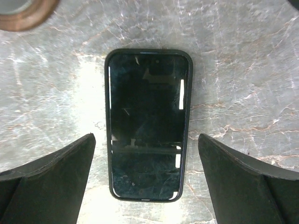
Jaw opening for the black phone seen at (148, 123)?
a: 12.5 cm
b: 7.5 cm
b
Estimate how far from the lens the black phone seen at (148, 123) is.
a: 66.5 cm
b: 8.4 cm
c: 16.7 cm
d: 33.3 cm
c
Next: overall length of the black phone seen at (148, 123).
a: 15.1 cm
b: 9.2 cm
c: 3.4 cm
d: 5.6 cm
a
